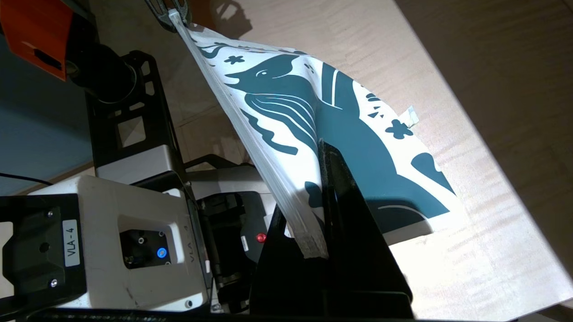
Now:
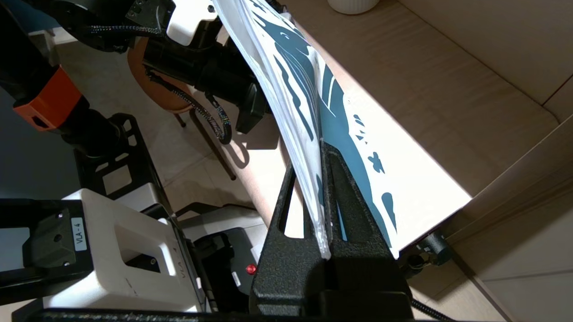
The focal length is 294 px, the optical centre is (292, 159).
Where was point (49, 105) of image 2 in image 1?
[51, 41]
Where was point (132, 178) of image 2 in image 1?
[146, 134]
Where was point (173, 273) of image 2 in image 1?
[181, 259]
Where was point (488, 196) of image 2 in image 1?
out of view
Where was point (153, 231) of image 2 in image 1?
[163, 210]
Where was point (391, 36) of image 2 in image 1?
[512, 27]
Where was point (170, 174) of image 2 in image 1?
[189, 113]
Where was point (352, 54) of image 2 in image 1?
[449, 44]
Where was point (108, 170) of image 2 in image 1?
[121, 118]
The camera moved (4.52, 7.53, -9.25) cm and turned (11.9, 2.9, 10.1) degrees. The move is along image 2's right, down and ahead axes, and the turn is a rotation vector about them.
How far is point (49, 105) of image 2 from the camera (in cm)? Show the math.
In image 1: (51, 41)
Lens distortion: small
Corrected for the turn = (51, 41) rotated by (-11.9, -2.9, -10.1) degrees = (25, 148)
Shift in y = 148 - 105 = 43 px
Pixels from centre = 148 - 159 = -11 px
Depth = (focal length * move down - pixels from centre * move ahead) / shift = (294 * 7.53 - (-11) * (-9.25)) / 43 = (2213.82 - 101.75) / 43 = 2112.07 / 43 = 49.1 cm
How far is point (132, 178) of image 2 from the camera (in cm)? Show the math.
In image 1: (146, 134)
Lens distortion: small
Corrected for the turn = (146, 134) rotated by (-11.9, -2.9, -10.1) degrees = (128, 224)
Shift in y = 224 - 178 = 46 px
Pixels from centre = 224 - 159 = 65 px
Depth = (focal length * move down - pixels from centre * move ahead) / shift = (294 * 7.53 - 65 * (-9.25)) / 46 = (2213.82 - (-601.25)) / 46 = 2815.07 / 46 = 61.2 cm
